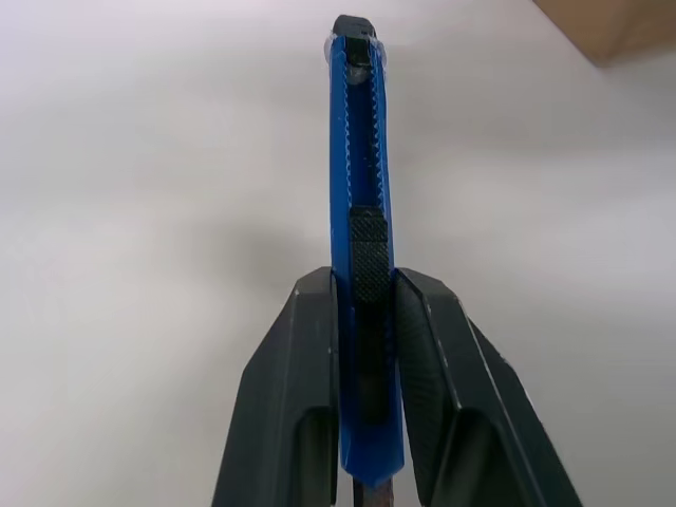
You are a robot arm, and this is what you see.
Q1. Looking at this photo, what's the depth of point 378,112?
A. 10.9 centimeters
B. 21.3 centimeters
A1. A. 10.9 centimeters

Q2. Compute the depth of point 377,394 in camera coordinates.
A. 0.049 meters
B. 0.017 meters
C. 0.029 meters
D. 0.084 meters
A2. D. 0.084 meters

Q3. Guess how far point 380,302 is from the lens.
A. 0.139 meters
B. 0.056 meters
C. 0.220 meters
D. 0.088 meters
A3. D. 0.088 meters

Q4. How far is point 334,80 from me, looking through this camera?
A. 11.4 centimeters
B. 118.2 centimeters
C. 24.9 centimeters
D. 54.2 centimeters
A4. A. 11.4 centimeters

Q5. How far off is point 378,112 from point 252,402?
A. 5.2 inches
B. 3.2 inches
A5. B. 3.2 inches

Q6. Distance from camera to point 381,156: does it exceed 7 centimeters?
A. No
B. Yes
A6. B. Yes

